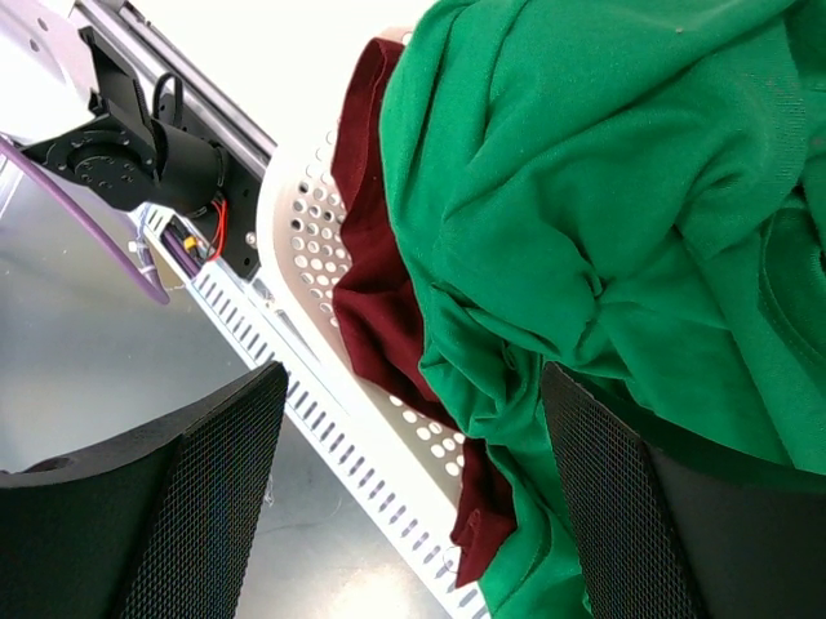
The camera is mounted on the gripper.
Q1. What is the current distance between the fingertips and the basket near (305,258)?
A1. approx 184 mm

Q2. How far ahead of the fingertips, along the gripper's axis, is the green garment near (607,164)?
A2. 46 mm in the pointing direction.

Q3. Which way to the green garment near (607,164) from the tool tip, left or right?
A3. Easy: right.

